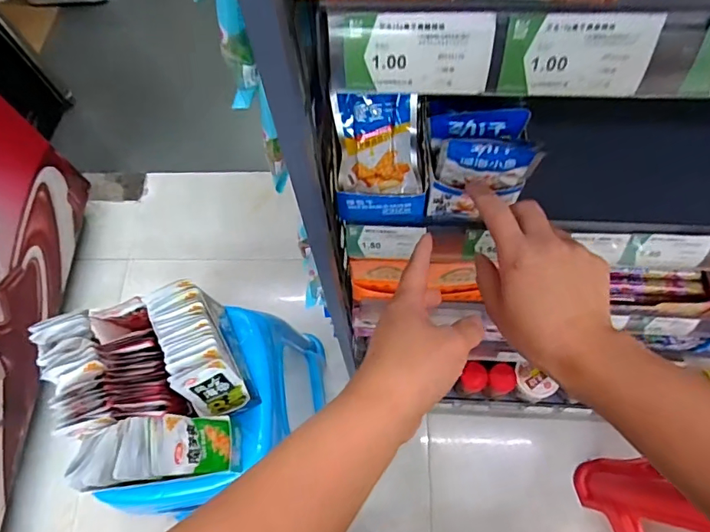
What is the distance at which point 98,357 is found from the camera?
64.0cm

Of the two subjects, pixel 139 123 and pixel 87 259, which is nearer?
pixel 87 259

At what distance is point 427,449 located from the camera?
3.767ft

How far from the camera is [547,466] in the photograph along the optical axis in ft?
3.70

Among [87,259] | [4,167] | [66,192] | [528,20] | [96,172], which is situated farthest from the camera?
[96,172]

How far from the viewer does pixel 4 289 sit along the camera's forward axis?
1.03 m

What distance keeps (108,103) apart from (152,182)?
13.04 inches

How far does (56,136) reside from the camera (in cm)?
155.3

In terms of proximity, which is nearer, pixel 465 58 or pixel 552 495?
pixel 465 58

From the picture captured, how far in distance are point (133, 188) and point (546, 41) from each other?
1.44m

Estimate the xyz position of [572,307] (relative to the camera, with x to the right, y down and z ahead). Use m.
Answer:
(0.137, 0.026, 0.311)

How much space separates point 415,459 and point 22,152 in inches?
43.79

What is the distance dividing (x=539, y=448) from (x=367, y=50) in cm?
112.0

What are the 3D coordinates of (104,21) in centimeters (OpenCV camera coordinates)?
(-75.4, -73.8, 148.3)

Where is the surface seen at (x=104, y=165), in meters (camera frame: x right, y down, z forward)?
(-0.790, -0.318, 1.553)

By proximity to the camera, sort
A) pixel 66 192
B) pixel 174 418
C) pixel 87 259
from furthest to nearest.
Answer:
pixel 87 259 > pixel 66 192 > pixel 174 418

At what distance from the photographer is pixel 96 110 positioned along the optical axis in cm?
155.2

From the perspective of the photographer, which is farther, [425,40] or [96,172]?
[96,172]

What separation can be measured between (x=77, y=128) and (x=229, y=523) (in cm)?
167.8

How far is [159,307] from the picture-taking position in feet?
2.18

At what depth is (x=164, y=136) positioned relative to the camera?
1558 millimetres

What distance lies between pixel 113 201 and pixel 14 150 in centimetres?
39.0

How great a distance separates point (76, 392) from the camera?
25.23 inches
